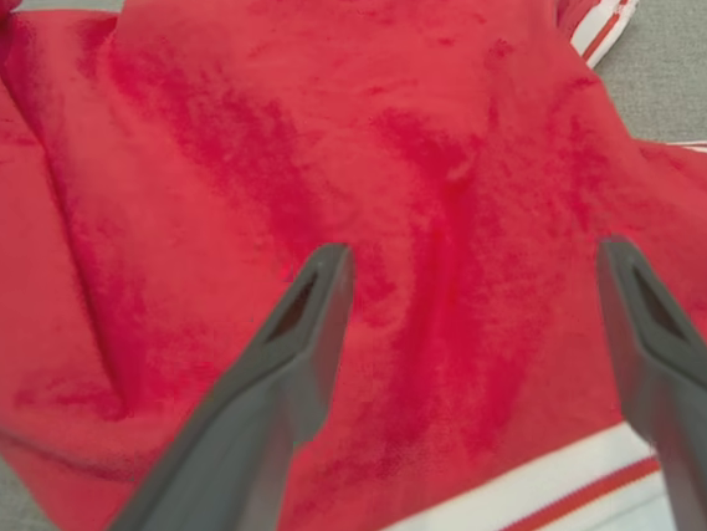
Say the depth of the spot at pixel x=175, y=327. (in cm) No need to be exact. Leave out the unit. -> 18
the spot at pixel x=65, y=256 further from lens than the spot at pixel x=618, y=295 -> yes
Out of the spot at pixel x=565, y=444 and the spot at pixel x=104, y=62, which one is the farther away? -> spot at pixel x=104, y=62
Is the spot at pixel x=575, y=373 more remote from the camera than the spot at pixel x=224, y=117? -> no
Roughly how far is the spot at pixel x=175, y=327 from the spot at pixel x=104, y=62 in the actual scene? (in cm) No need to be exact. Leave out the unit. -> 13
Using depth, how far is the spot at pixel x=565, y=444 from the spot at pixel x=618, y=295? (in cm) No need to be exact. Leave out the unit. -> 6
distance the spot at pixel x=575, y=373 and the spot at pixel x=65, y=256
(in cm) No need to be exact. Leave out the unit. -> 15
